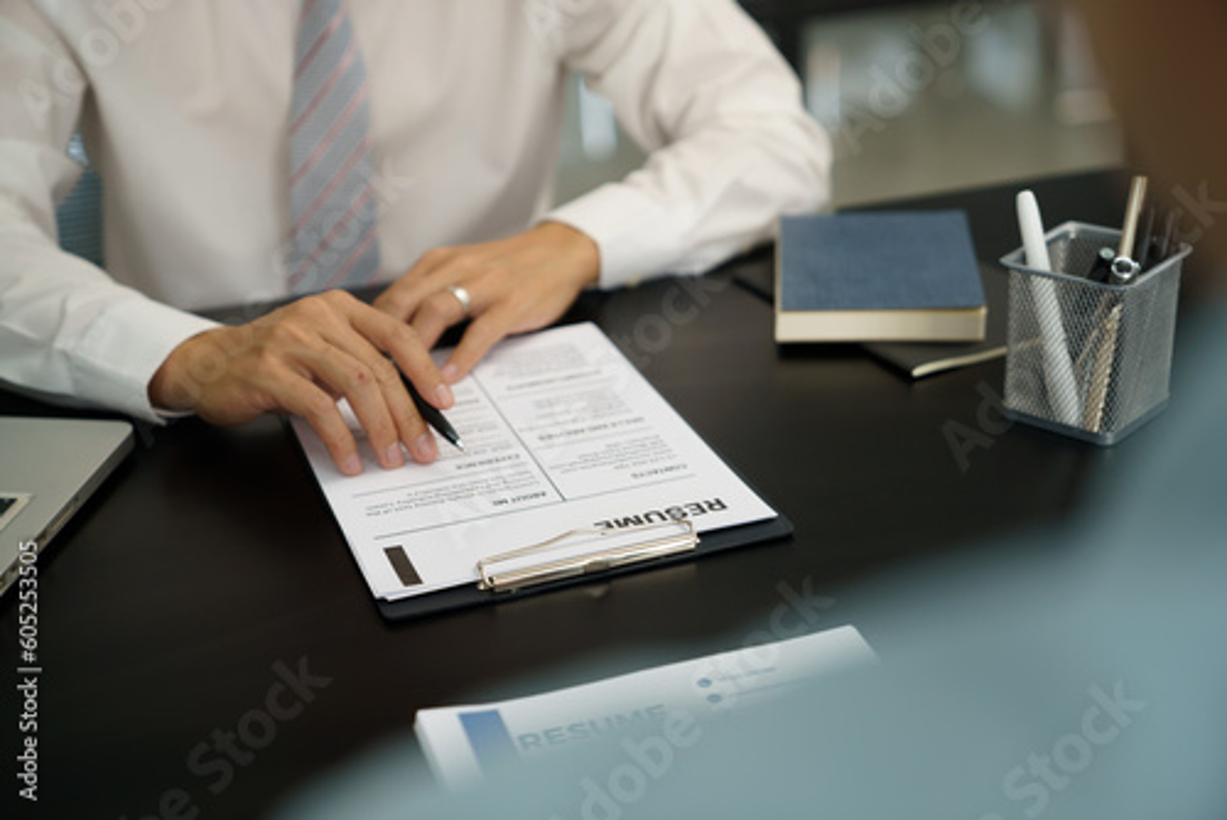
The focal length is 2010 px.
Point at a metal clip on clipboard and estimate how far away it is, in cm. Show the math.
Pixel: (587, 558)
Edges: (479, 575), (695, 533)
Apparent size = sqrt((695 - 479)**2 + (575 - 533)**2) = 220 px
True size ~ 11.5 cm
Distance from the camera = focal length * true size / apparent size = 2010 * 11.5 / 220 = 105.1 cm
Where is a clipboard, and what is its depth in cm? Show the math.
Pixel: (587, 565)
Edges: (381, 610), (788, 521)
Apparent size = sqrt((788 - 381)**2 + (610 - 521)**2) = 417 px
True size ~ 22.0 cm
Distance from the camera = focal length * true size / apparent size = 2010 * 22.0 / 417 = 106.0 cm
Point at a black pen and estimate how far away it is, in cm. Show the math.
Pixel: (433, 416)
Edges: (401, 376), (462, 450)
Apparent size = sqrt((462 - 401)**2 + (450 - 376)**2) = 96 px
True size ~ 5.6 cm
Distance from the camera = focal length * true size / apparent size = 2010 * 5.6 / 96 = 117.2 cm
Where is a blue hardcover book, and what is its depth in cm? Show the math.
Pixel: (877, 278)
Edges: (776, 276), (980, 281)
Apparent size = sqrt((980 - 776)**2 + (281 - 276)**2) = 204 px
True size ~ 13.2 cm
Distance from the camera = focal length * true size / apparent size = 2010 * 13.2 / 204 = 130.1 cm
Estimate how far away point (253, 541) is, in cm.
110.3
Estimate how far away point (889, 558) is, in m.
1.06
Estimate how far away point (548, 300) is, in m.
1.35
